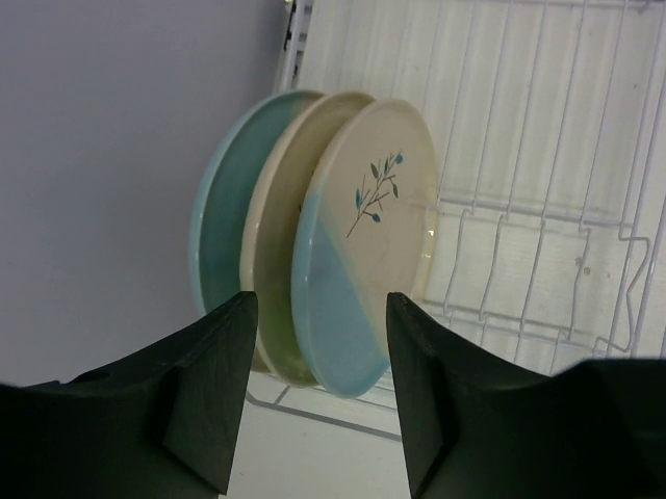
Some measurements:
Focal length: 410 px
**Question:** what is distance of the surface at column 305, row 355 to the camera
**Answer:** 22.7 centimeters.

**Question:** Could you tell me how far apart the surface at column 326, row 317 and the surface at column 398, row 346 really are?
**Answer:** 11.8 centimeters.

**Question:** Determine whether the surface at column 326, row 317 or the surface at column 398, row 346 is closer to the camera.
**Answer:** The surface at column 398, row 346.

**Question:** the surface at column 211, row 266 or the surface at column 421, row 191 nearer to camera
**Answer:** The surface at column 211, row 266.

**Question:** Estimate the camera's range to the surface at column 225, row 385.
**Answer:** 10.9 centimeters.

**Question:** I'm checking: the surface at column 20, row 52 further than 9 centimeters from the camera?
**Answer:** Yes.

